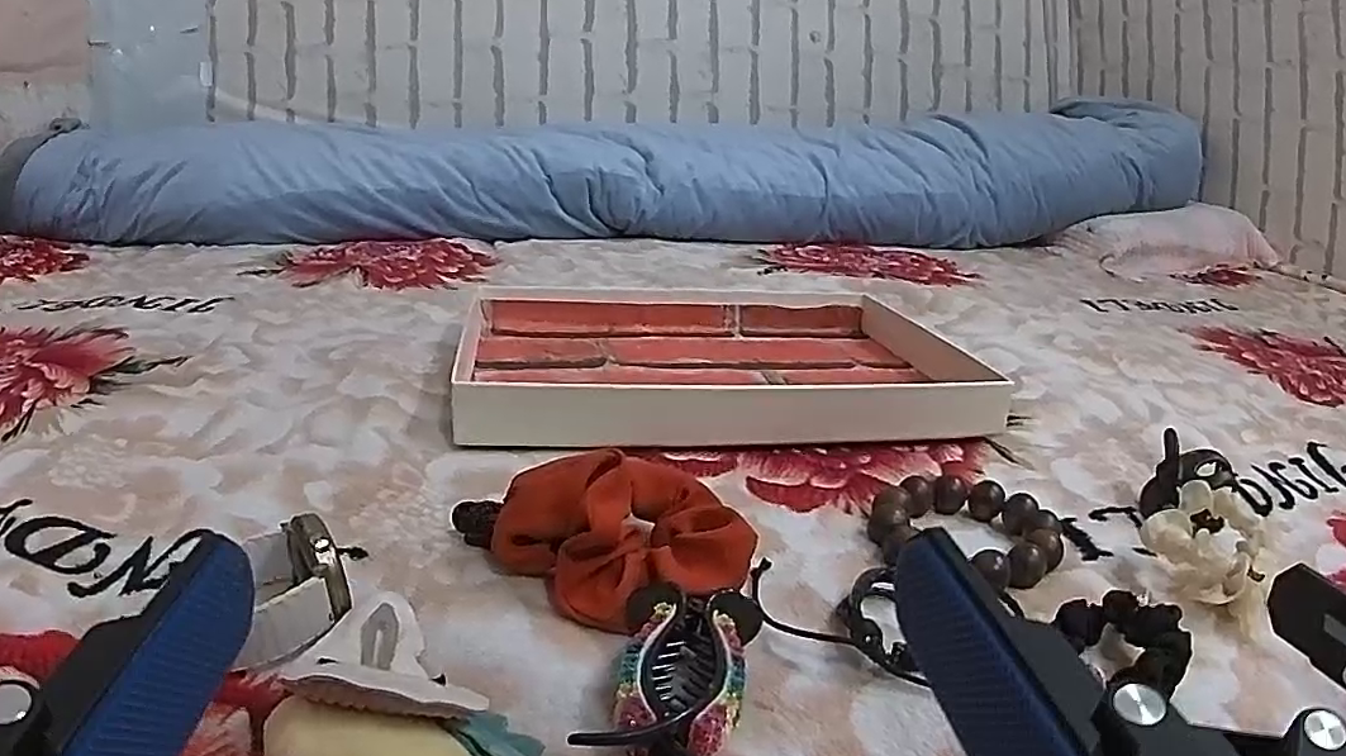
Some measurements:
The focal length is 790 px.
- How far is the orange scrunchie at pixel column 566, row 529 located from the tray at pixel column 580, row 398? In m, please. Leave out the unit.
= 0.138
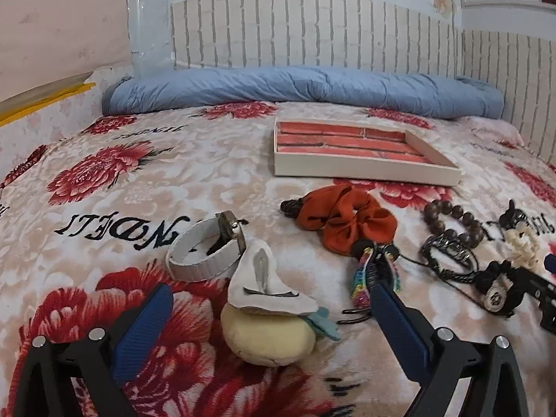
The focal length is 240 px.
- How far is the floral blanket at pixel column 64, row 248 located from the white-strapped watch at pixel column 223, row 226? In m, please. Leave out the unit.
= 0.217
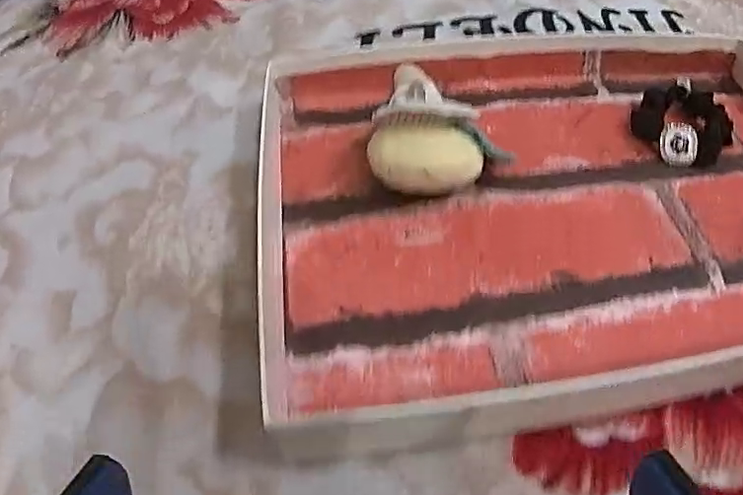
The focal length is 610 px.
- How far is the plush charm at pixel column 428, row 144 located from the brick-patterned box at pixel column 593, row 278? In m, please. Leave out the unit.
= 0.099
